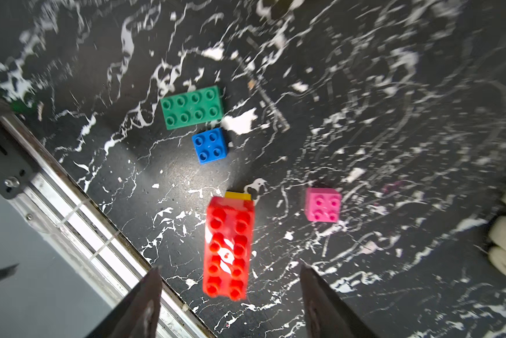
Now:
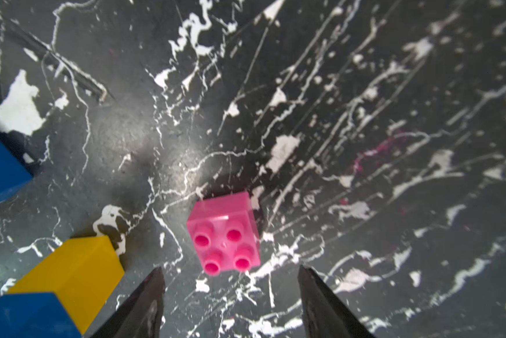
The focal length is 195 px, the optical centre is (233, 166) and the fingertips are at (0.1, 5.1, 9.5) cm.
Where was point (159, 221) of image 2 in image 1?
[282, 193]
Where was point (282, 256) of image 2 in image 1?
[338, 226]
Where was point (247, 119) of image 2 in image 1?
[345, 156]
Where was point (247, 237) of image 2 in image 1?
[337, 205]
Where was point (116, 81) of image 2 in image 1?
[295, 125]
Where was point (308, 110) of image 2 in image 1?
[370, 160]
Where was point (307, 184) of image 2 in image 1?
[361, 192]
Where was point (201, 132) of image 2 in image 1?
[322, 156]
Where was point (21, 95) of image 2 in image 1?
[247, 117]
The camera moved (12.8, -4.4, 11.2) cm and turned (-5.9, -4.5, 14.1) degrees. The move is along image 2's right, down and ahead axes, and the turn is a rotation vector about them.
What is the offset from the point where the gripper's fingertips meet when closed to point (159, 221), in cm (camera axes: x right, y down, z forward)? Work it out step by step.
Same point in image 1: (282, 193)
Lens distortion: small
Without the rotation = (282, 193) rotated by (5.9, 4.5, -14.1) degrees = (301, 159)
Disparity in x = 301 − 159 = 142 px
Pixels from centre = 301 − 233 = 68 px
Depth = (focal length × move right − pixels from centre × move ahead) / disparity = (195 × 12.8 − 68 × 11.2) / 142 = (2496 − 761.6) / 142 = 1734.4 / 142 = 12.2 cm
Right of the camera ≈ -4.7 cm
Down from the camera ≈ 3.2 cm
From the fingertips = (right, down, depth) − fingertips = (-4.7, 3.2, 12.2) − (0.1, 5.1, 9.5) = (-4.8, -1.9, 2.7) cm
If I closed now, would that point be between the fingertips? no
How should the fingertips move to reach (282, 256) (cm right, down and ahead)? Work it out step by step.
Same point in image 1: (338, 226)
Lens distortion: small
Without the rotation = (338, 226) rotated by (5.9, 4.5, -14.1) degrees = (366, 177)
Disparity in x = 366 − 282 = 84 px
Pixels from centre = 366 − 233 = 133 px
Depth = (focal length × move right − pixels from centre × move ahead) / disparity = (195 × 12.8 − 133 × 11.2) / 84 = (2496 − 1489.6) / 84 = 1006.4 / 84 = 12.0 cm
Right of the camera ≈ 3.0 cm
Down from the camera ≈ 5.2 cm
From the fingertips = (right, down, depth) − fingertips = (3.0, 5.2, 12.0) − (0.1, 5.1, 9.5) = (2.9, 0.1, 2.5) cm
If I closed now, would that point be between the fingertips? no
